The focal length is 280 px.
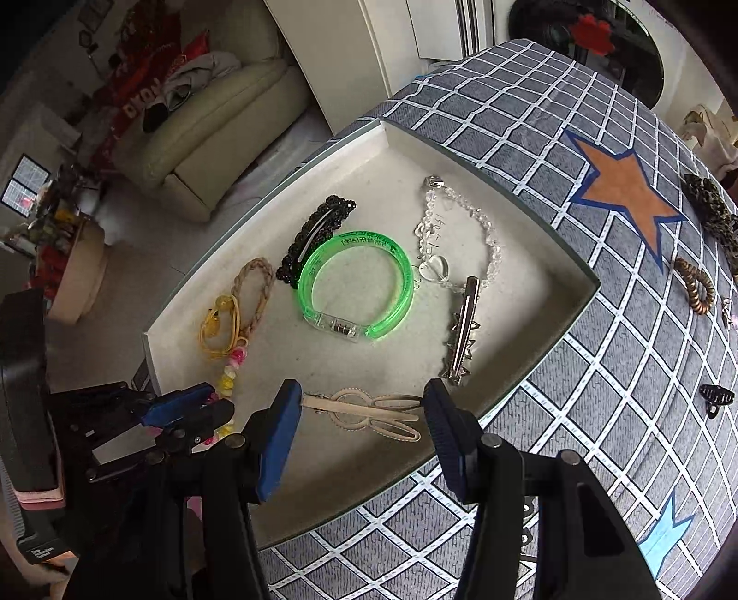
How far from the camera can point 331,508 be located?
155mm

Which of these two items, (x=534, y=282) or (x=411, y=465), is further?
(x=534, y=282)

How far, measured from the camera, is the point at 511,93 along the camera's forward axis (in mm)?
209

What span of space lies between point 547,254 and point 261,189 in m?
1.138

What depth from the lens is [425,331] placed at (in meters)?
0.172

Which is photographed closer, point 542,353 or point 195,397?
point 542,353

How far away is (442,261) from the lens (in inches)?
7.05

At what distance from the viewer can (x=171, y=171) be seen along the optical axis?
24.25 inches

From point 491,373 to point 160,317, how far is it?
267mm

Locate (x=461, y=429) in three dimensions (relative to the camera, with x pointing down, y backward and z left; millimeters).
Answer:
(37, -82, -32)

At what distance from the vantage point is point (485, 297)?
16.7 cm

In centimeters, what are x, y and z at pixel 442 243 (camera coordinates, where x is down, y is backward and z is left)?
(-4.9, -18.4, -5.5)

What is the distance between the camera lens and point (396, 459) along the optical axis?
15.6cm

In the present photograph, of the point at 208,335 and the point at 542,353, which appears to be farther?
the point at 208,335

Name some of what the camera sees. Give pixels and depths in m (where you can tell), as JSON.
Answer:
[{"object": "crystal bracelet", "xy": [466, 222]}, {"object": "brown spiral tie", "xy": [697, 286]}, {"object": "beige hair clip", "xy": [369, 411], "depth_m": 0.125}, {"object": "grey grid cloth", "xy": [600, 369], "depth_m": 0.135}, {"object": "cream sofa", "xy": [222, 125], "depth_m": 0.652}, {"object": "leopard-print clip", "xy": [715, 213]}]

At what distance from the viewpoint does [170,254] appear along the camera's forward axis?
3.646 feet

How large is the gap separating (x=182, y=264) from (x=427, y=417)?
4.222 ft

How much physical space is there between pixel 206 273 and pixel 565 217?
0.969 feet
